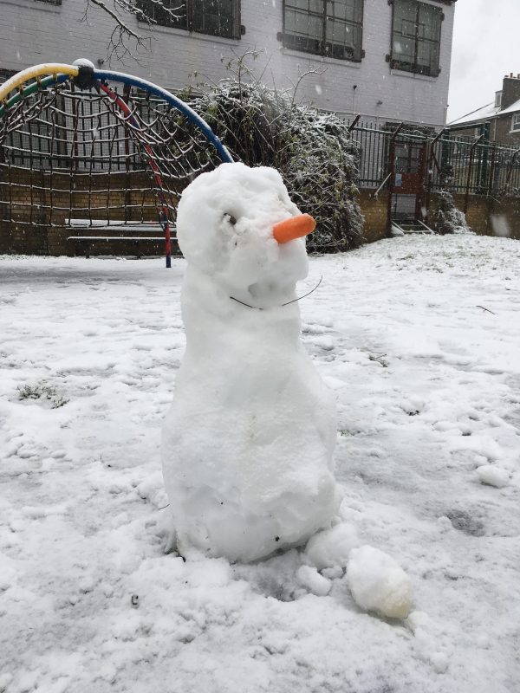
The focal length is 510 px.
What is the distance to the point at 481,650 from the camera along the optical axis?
1117 millimetres

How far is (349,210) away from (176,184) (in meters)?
3.39

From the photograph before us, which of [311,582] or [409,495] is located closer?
[311,582]

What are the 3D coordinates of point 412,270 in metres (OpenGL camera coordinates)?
(2.24, 1.12, -7.46)

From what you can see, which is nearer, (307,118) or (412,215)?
(307,118)

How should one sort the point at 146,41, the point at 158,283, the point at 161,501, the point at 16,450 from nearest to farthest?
1. the point at 161,501
2. the point at 16,450
3. the point at 158,283
4. the point at 146,41

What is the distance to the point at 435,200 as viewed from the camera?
1312 cm

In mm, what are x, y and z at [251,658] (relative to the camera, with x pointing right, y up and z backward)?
(-18, -671, -1088)

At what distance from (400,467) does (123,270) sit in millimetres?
6356

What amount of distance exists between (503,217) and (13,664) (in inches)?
627

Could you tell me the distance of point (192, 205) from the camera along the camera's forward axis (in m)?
1.32

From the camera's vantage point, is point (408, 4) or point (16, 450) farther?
point (408, 4)

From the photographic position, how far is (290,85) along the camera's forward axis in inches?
534

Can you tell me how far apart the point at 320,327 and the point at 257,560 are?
289 cm

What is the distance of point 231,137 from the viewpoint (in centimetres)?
906

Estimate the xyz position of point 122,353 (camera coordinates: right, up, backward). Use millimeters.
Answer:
(-900, -48, -3318)

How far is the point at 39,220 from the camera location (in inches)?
340

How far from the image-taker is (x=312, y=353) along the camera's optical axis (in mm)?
3410

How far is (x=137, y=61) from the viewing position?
11.7 meters

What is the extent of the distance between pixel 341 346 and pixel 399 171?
1203cm

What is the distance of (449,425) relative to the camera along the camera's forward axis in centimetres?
226

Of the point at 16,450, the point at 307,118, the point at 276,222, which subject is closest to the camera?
the point at 276,222

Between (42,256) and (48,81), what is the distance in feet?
12.6
